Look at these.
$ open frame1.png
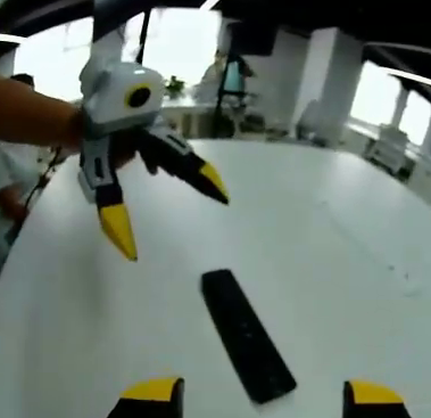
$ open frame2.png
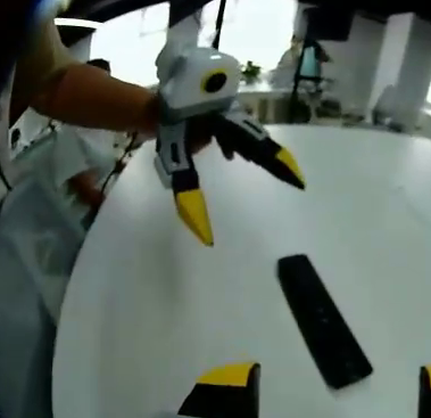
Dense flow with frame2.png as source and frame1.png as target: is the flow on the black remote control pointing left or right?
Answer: left
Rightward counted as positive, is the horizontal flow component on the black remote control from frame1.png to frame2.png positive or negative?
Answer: positive
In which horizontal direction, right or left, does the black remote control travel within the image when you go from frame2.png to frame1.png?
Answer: left
